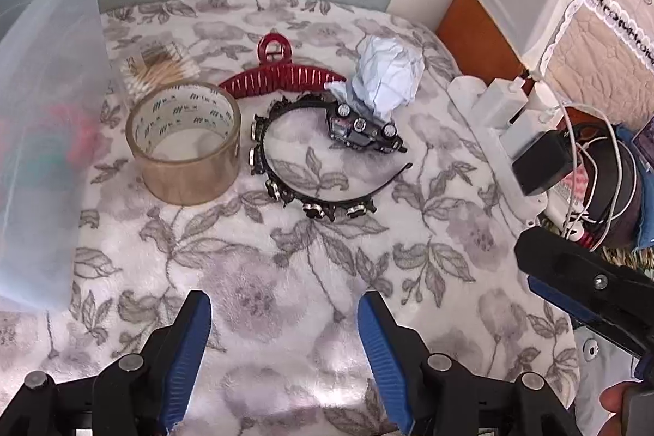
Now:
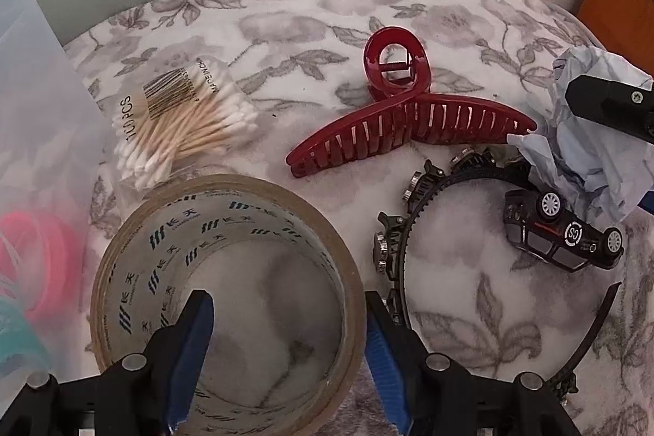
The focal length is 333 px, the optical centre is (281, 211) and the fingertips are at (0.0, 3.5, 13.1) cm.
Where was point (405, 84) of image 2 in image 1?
[277, 60]
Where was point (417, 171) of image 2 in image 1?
[276, 99]
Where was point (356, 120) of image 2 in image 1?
[247, 73]
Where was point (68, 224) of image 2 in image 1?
[88, 120]
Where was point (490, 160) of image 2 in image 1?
[320, 98]
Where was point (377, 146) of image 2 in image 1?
[258, 90]
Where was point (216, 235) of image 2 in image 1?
[177, 120]
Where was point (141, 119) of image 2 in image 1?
[139, 68]
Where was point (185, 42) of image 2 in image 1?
[160, 34]
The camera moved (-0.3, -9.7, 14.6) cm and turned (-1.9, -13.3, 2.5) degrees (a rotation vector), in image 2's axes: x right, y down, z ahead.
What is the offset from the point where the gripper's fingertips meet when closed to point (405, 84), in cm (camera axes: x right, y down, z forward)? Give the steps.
Match in image 1: (277, 60)
Lens distortion: too large to triangulate
Estimated depth: about 15.9 cm
Right of the camera: about 6.5 cm
Down from the camera: about -6.7 cm
Offset = (right, down, depth) - fingertips = (6.5, -6.7, 15.9) - (0.0, 3.5, 13.1) = (6.5, -10.2, 2.8) cm
Between the fingers? no
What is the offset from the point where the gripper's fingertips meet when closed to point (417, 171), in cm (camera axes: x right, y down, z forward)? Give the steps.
Match in image 1: (276, 99)
Lens distortion: small
With the camera's turn undone = (276, 99) rotated by (1.9, 13.3, -2.5) degrees = (349, 82)
Disparity in y = 82 - 171 = -89 px
Pixels from centre = 82 - 211 = -129 px
Depth = (focal length * move down - pixels from centre * move ahead) / disparity = (333 * (-9.7) - (-129) * 14.6) / (-89) = (-3230.1 - (-1883.4)) / (-89) = -1346.7 / (-89) = 15.1 cm
Right of the camera: about 6.6 cm
Down from the camera: about -1.9 cm
Offset = (right, down, depth) - fingertips = (6.6, -1.9, 15.1) - (0.0, 3.5, 13.1) = (6.6, -5.4, 2.0) cm
Between the fingers? no
